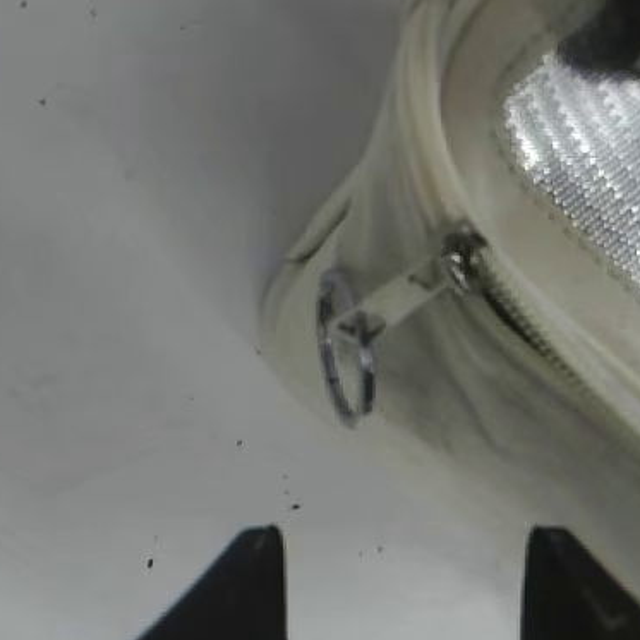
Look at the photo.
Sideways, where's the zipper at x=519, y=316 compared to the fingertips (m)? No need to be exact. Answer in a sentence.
My estimate is 0.02 meters right.
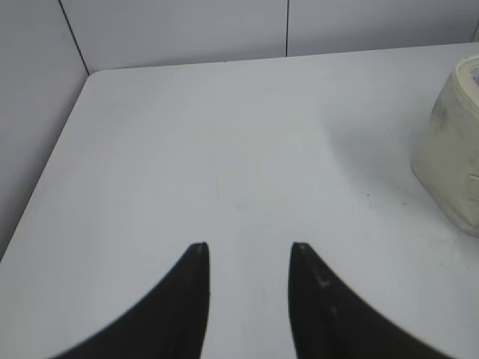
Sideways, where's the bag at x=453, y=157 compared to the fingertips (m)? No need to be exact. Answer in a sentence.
My estimate is 0.21 meters right.
